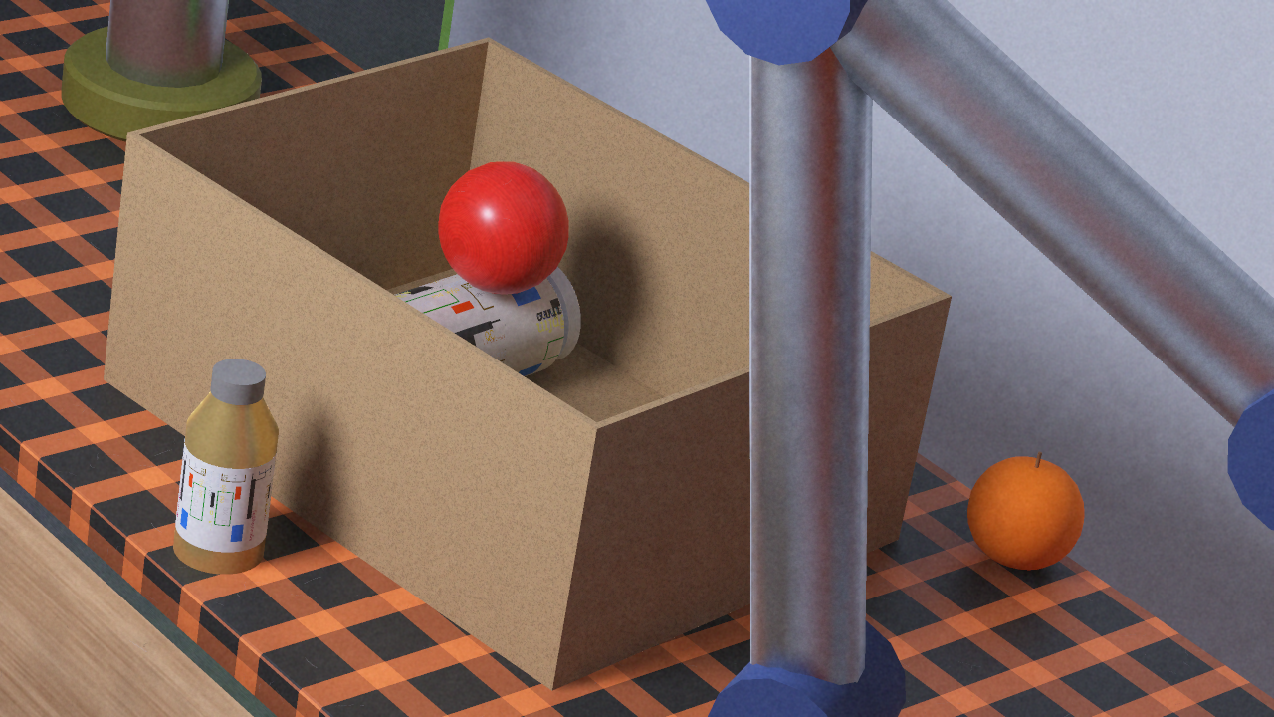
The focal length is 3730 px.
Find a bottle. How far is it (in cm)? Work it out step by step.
Pixel: (227, 473)
Edges: (215, 573), (240, 359)
Size in the image = √((240 − 215)² + (573 − 359)²) = 215 px
True size ≈ 12.6 cm
Distance = focal length × true size / size in the image = 3730 × 12.6 / 215 = 218.6 cm
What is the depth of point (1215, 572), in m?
2.665
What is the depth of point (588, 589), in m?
2.063
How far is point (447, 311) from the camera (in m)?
2.295
